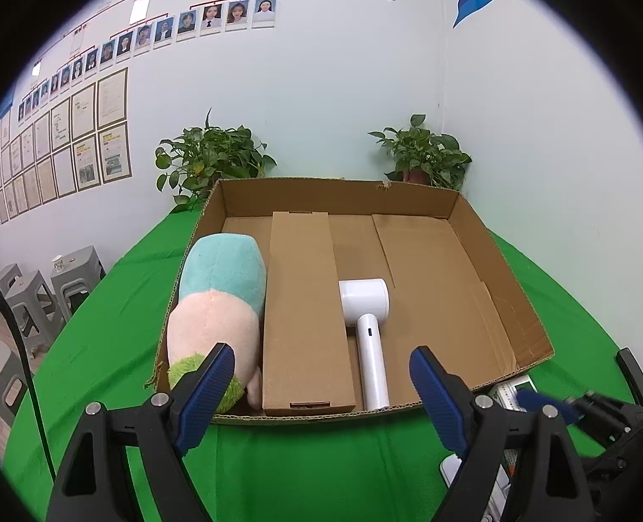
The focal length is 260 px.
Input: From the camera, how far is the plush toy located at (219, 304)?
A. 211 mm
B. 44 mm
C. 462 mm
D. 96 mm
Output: A.
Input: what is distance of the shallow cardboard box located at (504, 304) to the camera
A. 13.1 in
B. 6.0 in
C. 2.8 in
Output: A.
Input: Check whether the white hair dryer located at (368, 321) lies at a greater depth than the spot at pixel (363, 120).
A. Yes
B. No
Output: B.
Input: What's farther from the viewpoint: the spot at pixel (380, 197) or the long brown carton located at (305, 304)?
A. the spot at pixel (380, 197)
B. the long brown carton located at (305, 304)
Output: A.
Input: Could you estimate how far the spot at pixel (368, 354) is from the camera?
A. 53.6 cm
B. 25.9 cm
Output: B.
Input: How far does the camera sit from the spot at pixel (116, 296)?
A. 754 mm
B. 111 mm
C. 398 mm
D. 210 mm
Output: C.
